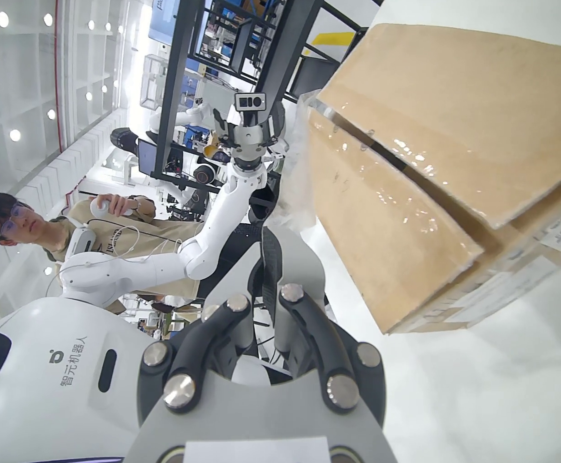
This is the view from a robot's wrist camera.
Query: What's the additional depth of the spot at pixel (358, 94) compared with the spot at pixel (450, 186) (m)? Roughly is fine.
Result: 0.12 m
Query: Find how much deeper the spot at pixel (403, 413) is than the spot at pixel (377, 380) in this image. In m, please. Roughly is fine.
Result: 0.26 m
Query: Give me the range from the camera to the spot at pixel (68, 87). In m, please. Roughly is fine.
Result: 3.40 m
